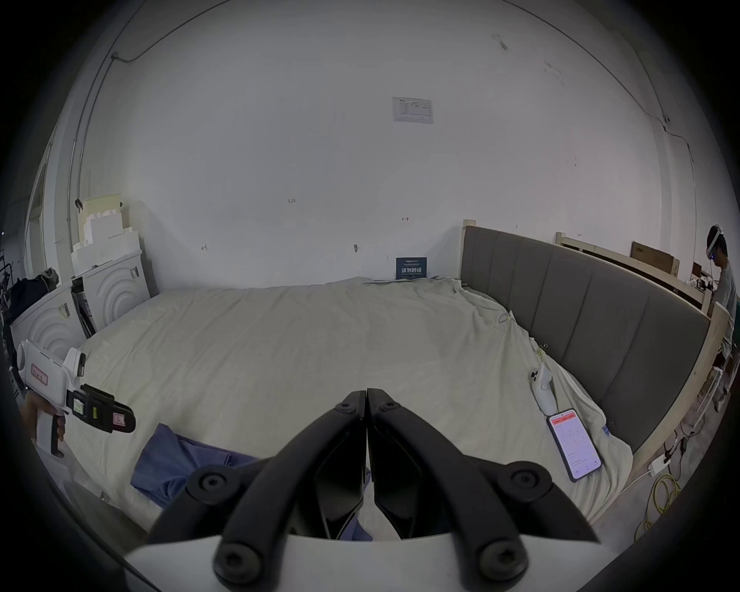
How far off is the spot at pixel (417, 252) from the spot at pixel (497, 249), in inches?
About 19.9 in.
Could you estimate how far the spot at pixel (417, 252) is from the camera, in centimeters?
About 120.0 cm.
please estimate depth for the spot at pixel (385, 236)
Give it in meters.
About 1.163 m.
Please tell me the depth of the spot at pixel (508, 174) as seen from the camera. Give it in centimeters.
About 103.0 cm.
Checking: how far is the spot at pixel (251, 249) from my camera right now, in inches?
About 45.0 in.
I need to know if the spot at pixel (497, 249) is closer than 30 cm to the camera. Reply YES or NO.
NO.
